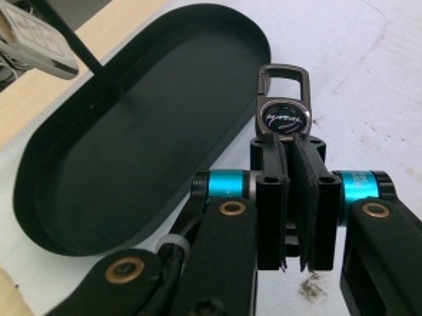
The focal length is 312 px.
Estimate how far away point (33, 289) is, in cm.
27.9
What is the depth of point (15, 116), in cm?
36.7
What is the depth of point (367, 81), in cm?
33.3
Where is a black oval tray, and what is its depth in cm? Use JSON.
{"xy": [59, 180], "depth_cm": 31.1}
